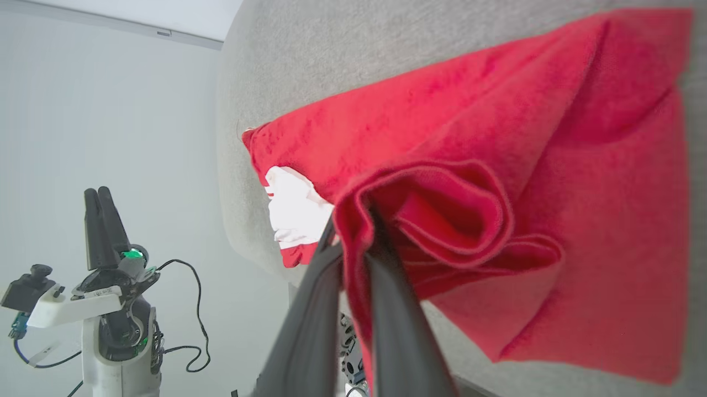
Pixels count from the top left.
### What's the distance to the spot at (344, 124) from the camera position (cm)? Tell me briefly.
The distance from the camera to the spot at (344, 124) is 20.6 cm.

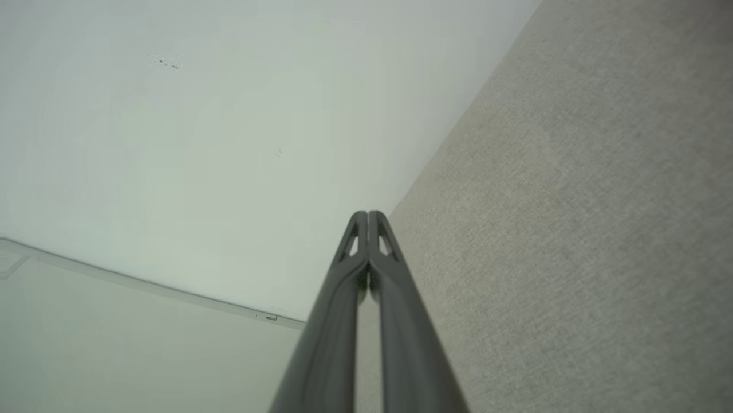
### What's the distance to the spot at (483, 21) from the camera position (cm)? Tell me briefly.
The distance from the camera to the spot at (483, 21) is 48.1 cm.

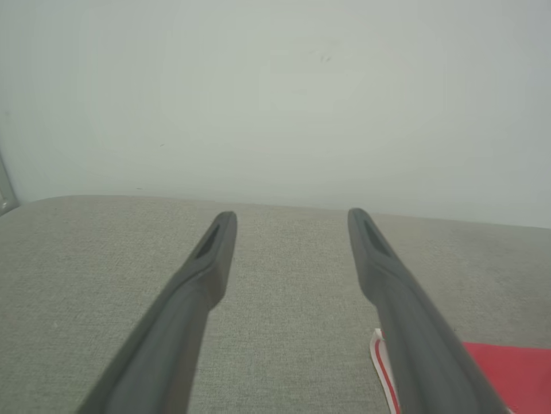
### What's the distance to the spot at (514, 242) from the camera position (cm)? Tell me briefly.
The distance from the camera to the spot at (514, 242) is 45.9 cm.

